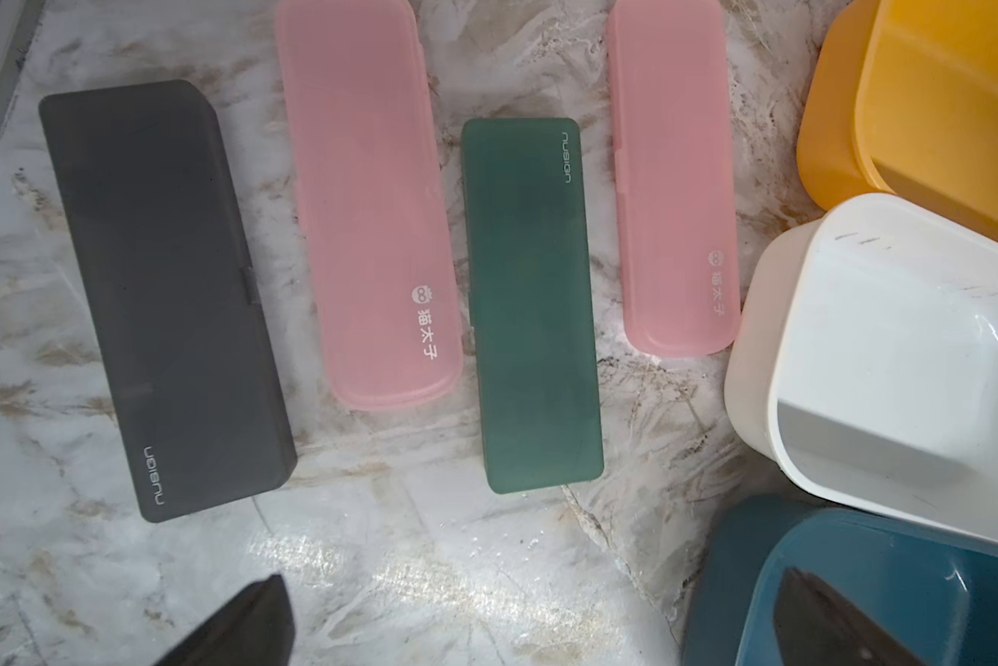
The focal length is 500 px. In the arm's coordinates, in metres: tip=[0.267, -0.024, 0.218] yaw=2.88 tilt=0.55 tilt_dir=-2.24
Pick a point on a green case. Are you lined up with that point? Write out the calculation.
Green case: at (519, 154)
Spot straight below the gripper: (450, 419)
Error right in the image ~ 0.035 m
Error up in the image ~ 0.142 m
Image right, in the arm's axes = (cos(yaw), sin(yaw)) = (cos(2.88), sin(2.88)) = (-0.966, 0.259)
Image up, in the arm's axes = (-sin(yaw), cos(yaw)) = (-0.259, -0.966)
Move = error right * image right + error up * image up = 0.035 * (-0.966, 0.259) + 0.142 * (-0.259, -0.966) = (-0.071, -0.128) m
Goal = tip + move = (0.267, -0.024) + (-0.071, -0.128) = (0.196, -0.152) m
Distance to move = sqrt((-0.071)**2 + (-0.128)**2) = 0.146 m
Lined up (within 0.02 m)? 0.146 >= 0.02, so no
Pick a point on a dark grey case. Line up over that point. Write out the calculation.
Dark grey case: at (135, 141)
Spot straight below the gripper: (450, 419)
Error right in the image ~ -0.152 m
Error up in the image ~ 0.134 m
Image right, in the arm's axes = (cos(yaw), sin(yaw)) = (cos(2.88), sin(2.88)) = (-0.966, 0.259)
Image up, in the arm's axes = (-sin(yaw), cos(yaw)) = (-0.259, -0.966)
Move = error right * image right + error up * image up = -0.152 * (-0.966, 0.259) + 0.134 * (-0.259, -0.966) = (0.112, -0.169) m
Goal = tip + move = (0.267, -0.024) + (0.112, -0.169) = (0.379, -0.193) m
Distance to move = sqrt(0.112**2 + (-0.169)**2) = 0.203 m
Lined up before moving (within 0.02 m)? 0.203 >= 0.02, so no
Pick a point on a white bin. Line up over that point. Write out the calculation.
White bin: at (922, 371)
Spot straight below the gripper: (450, 419)
Error right in the image ~ 0.338 m
Error up in the image ~ 0.021 m
Image right, in the arm's axes = (cos(yaw), sin(yaw)) = (cos(2.88), sin(2.88)) = (-0.966, 0.259)
Image up, in the arm's axes = (-sin(yaw), cos(yaw)) = (-0.259, -0.966)
Move = error right * image right + error up * image up = 0.338 * (-0.966, 0.259) + 0.021 * (-0.259, -0.966) = (-0.332, 0.067) m
Goal = tip + move = (0.267, -0.024) + (-0.332, 0.067) = (-0.065, 0.043) m
Distance to move = sqrt((-0.332)**2 + 0.067**2) = 0.339 m
Lined up before moving (within 0.02 m)? 0.339 >= 0.02, so no
